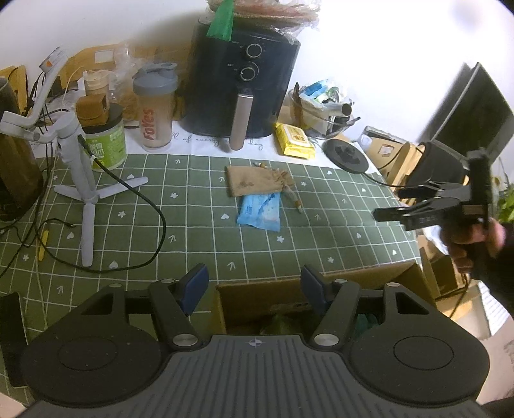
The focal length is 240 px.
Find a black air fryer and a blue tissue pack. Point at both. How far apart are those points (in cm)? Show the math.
Black air fryer: pixel (238, 83), depth ≈ 45.5 cm
Blue tissue pack: pixel (259, 212), depth ≈ 44.7 cm
Difference in the image plane ≈ 28.0 cm
Depth difference = 45.5 - 44.7 = 0.8 cm
Distance = sqrt(difference in the image plane^2 + depth difference^2) = sqrt(28.0^2 + 0.8^2) = 28.0 cm
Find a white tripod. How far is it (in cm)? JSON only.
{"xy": [66, 128], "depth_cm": 22.8}
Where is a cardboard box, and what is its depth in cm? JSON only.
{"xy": [241, 308], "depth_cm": 23.3}
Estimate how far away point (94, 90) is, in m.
0.32
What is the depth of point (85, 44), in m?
0.53
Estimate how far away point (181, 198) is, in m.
0.44
